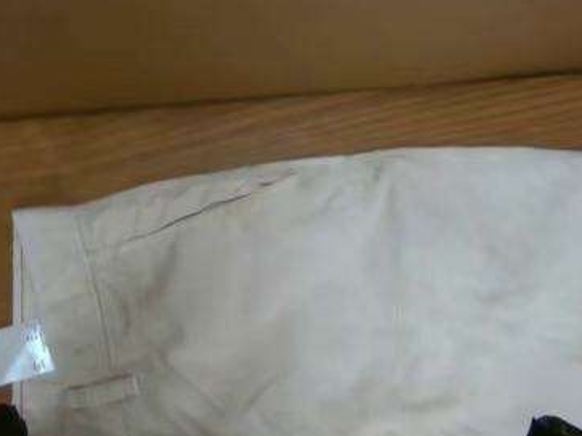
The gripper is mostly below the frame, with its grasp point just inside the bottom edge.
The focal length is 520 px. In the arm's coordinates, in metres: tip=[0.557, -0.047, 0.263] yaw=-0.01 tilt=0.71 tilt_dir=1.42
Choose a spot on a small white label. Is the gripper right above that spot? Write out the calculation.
Small white label: at (13, 346)
Going straight down, the gripper lands at: (227, 394)
Gap right in the image ≈ -0.144 m
Gap up in the image ≈ 0.030 m
Image right, in the arm's axes = (cos(yaw), sin(yaw)) = (cos(-0.01), sin(-0.01)) = (1.000, -0.010)
Image up, in the arm's axes = (-sin(yaw), cos(yaw)) = (0.010, 1.000)
Move = gap right × image right + gap up × image up = -0.144 × (1.000, -0.010) + 0.030 × (0.010, 1.000) = (-0.144, 0.031) m
Goal = tip + move = (0.557, -0.047) + (-0.144, 0.031) = (0.413, -0.016) m
Distance to move = √((-0.144)² + 0.031²) = 0.147 m
Lined up (within 0.02 m)? 0.147 ≥ 0.02, so no
